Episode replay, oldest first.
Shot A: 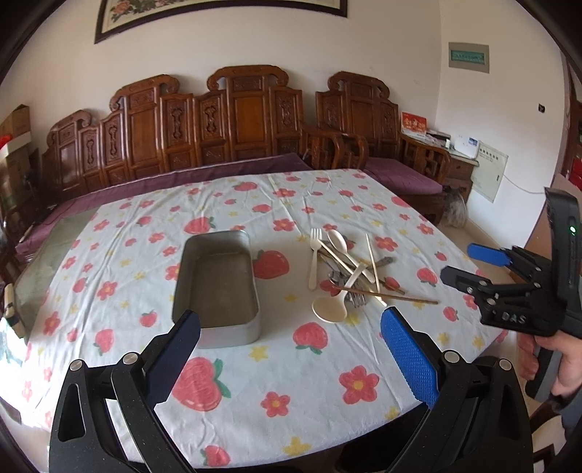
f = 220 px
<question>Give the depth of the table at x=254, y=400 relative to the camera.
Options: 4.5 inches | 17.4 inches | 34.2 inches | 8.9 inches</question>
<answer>8.9 inches</answer>
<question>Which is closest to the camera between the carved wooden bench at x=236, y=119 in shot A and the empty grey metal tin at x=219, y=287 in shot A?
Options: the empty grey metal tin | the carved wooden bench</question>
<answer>the empty grey metal tin</answer>
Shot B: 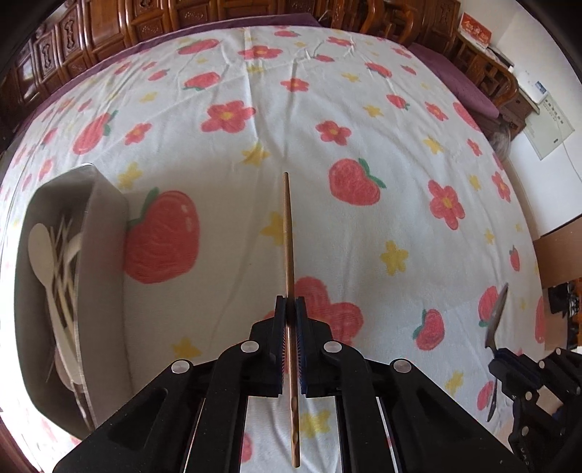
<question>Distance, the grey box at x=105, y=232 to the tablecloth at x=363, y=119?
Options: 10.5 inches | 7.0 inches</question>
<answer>10.5 inches</answer>
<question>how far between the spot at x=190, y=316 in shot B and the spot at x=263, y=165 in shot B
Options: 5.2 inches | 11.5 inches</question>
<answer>5.2 inches</answer>
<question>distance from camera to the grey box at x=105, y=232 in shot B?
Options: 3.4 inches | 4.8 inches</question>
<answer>4.8 inches</answer>
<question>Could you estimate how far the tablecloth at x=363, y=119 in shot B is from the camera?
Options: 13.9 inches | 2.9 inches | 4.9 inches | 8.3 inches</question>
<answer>8.3 inches</answer>
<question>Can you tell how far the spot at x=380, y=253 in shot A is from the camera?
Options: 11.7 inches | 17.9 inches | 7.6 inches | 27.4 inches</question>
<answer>17.9 inches</answer>
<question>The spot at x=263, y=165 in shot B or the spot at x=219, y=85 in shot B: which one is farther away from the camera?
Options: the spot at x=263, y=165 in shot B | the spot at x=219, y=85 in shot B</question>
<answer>the spot at x=219, y=85 in shot B</answer>
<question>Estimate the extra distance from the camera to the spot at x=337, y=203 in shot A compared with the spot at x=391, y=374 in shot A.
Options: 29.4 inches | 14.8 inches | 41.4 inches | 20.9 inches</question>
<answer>14.8 inches</answer>
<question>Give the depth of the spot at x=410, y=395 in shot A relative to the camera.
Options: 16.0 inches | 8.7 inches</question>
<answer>8.7 inches</answer>
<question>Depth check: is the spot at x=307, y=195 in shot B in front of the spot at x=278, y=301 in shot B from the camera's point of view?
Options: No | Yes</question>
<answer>No</answer>
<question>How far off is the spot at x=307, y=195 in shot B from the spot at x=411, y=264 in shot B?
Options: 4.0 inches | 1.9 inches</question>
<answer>4.0 inches</answer>
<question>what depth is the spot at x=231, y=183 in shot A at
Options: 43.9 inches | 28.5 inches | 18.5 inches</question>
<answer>28.5 inches</answer>
